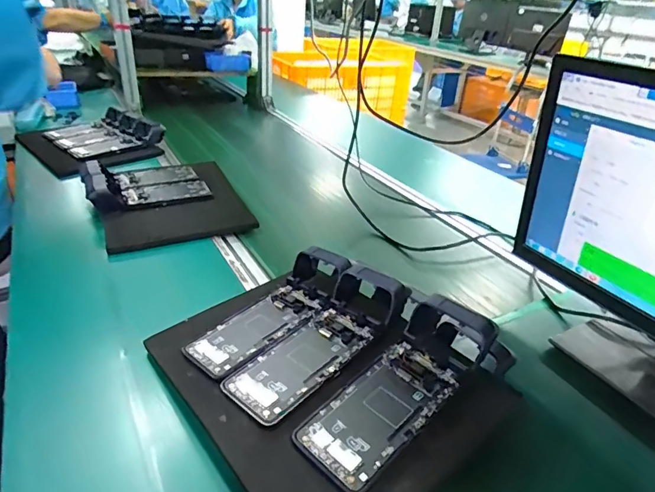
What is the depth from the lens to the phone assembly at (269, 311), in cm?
54.9
